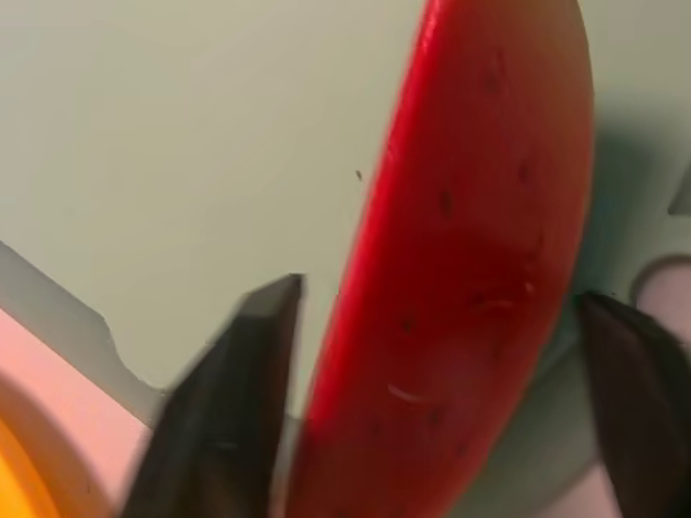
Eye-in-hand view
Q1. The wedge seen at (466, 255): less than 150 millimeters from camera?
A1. yes

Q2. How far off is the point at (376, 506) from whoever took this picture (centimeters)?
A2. approx. 10.2 centimeters

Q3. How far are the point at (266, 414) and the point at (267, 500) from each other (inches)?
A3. approx. 0.5 inches

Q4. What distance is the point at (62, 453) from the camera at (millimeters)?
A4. approx. 227 millimeters

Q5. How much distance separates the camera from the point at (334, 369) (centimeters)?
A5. approx. 9.4 centimeters

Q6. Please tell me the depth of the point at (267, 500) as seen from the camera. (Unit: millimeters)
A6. approx. 89 millimeters

